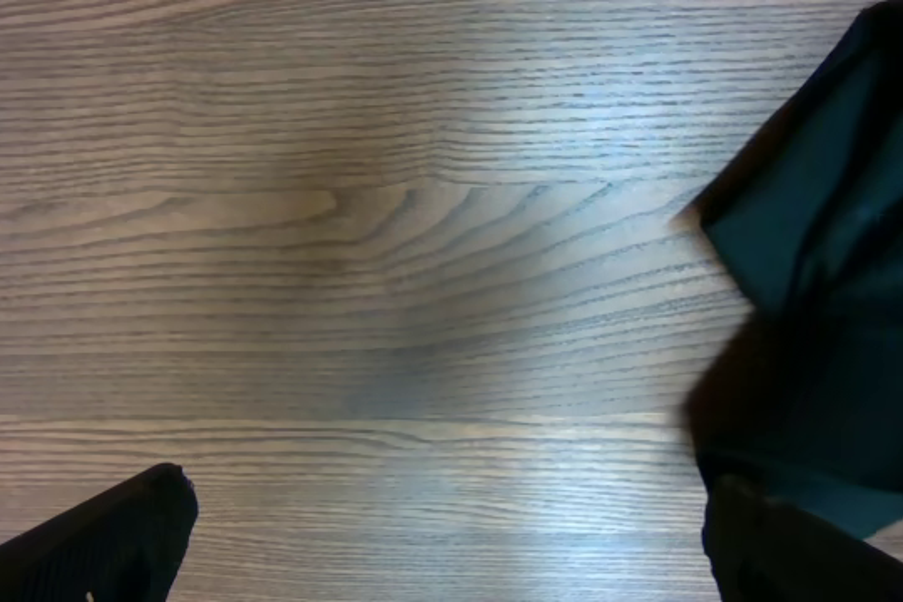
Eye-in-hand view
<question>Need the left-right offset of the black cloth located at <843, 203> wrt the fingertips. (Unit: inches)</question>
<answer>Close to 7.1in to the right.</answer>
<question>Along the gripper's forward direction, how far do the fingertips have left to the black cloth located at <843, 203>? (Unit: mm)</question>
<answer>Roughly 170mm ahead of the tips.</answer>
